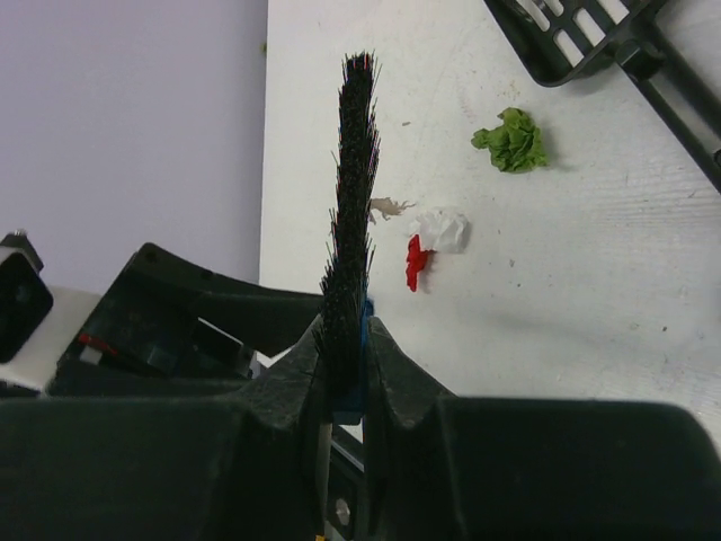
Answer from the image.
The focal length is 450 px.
| the surface at (507, 304) depth (from camera) | 33 centimetres |
| direct distance the surface at (328, 381)–the surface at (507, 304) | 25 centimetres |
| the surface at (328, 381) z-depth | 11 centimetres |
| the surface at (278, 383) range from camera | 9 centimetres |
| the surface at (452, 124) camera distance | 38 centimetres |
| the surface at (367, 148) depth (from camera) | 12 centimetres |
